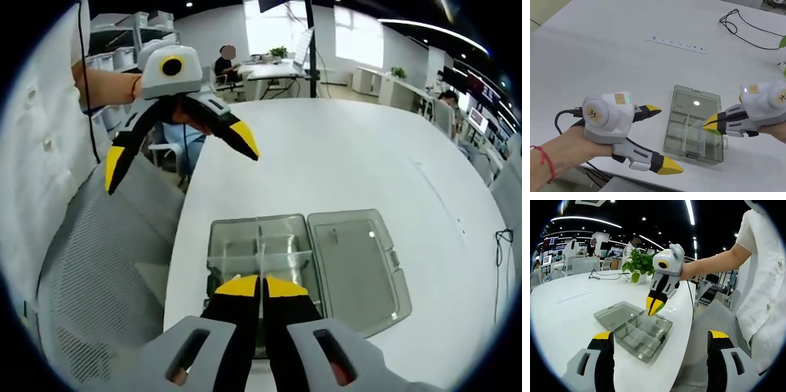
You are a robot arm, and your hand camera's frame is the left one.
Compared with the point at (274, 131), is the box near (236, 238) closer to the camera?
yes
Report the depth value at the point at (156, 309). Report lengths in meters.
0.181m
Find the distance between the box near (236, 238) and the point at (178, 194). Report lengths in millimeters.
152mm
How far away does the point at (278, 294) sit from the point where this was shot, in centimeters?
8.4cm
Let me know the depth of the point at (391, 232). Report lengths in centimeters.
21.7cm
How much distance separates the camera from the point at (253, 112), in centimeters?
55.1cm
